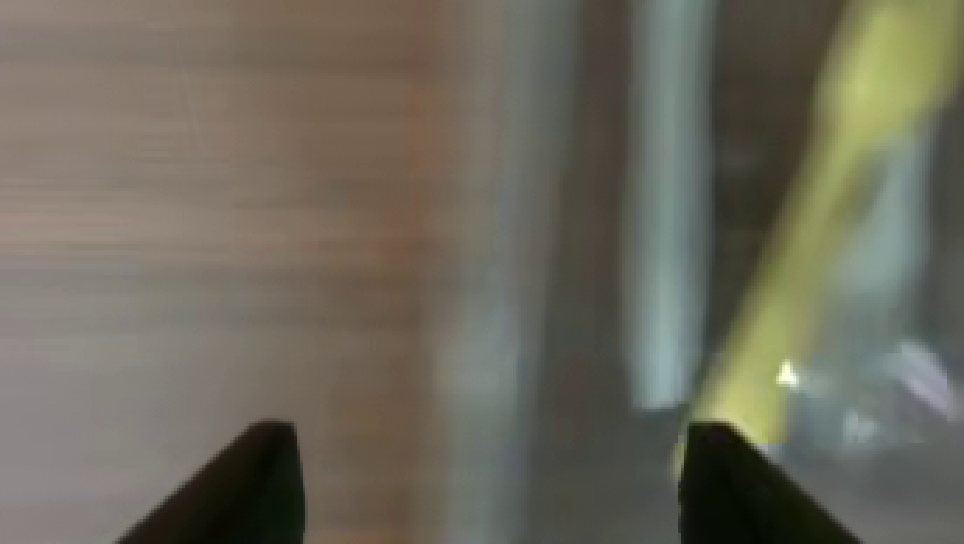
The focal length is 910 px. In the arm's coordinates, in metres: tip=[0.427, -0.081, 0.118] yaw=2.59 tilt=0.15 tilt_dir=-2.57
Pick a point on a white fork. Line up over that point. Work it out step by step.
White fork: at (676, 57)
Where the gripper would land: (462, 115)
Offset right in the picture: about 0.050 m
Offset up in the picture: about 0.013 m
Picture right, in the arm's axes = (cos(yaw), sin(yaw)) = (cos(2.59), sin(2.59)) = (-0.852, 0.524)
Picture up, in the arm's axes = (-sin(yaw), cos(yaw)) = (-0.524, -0.852)
Move = offset right * picture right + offset up * picture up = 0.050 * (-0.852, 0.524) + 0.013 * (-0.524, -0.852) = (-0.049, 0.015) m
New position = tip + move = (0.427, -0.081) + (-0.049, 0.015) = (0.378, -0.066) m
Length of the move = sqrt((-0.049)^2 + 0.015^2) = 0.051 m
Lined up before moving (within 0.02 m)? 0.051 >= 0.02, so no
